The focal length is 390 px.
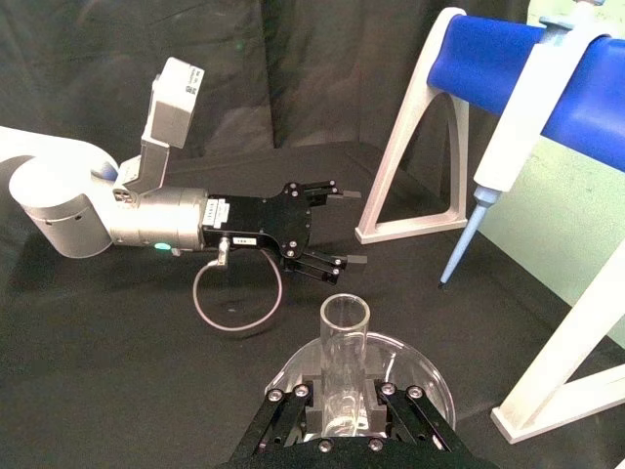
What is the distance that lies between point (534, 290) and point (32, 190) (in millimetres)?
511

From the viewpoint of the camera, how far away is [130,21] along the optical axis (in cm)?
58.8

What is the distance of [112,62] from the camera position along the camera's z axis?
2.013 ft

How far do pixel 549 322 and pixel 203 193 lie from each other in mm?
378

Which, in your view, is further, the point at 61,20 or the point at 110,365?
the point at 61,20

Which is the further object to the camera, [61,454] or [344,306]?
[61,454]

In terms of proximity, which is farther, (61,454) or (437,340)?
(437,340)

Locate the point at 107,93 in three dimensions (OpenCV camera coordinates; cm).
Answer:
(-34.1, -23.8, 63.8)

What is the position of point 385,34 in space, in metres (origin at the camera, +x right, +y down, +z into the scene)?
(0.134, -0.366, 0.698)

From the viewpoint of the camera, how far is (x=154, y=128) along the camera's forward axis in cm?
24.7

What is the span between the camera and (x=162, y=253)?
0.488 m

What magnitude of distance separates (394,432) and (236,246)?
0.245 m

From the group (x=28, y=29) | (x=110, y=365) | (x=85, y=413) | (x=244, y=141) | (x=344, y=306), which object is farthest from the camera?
(x=244, y=141)

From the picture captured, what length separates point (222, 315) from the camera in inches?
15.92

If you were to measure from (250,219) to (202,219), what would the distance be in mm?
42

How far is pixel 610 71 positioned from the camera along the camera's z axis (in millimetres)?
243

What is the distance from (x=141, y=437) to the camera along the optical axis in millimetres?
300

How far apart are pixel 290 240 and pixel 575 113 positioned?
23.2 cm

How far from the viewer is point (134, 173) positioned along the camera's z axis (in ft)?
0.974

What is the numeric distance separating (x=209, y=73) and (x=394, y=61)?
0.344 metres

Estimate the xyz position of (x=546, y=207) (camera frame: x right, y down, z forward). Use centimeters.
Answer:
(46.7, -5.5, 75.9)

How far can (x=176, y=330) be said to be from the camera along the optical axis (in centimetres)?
38.7

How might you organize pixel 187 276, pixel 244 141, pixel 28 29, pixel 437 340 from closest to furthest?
pixel 437 340 < pixel 187 276 < pixel 28 29 < pixel 244 141
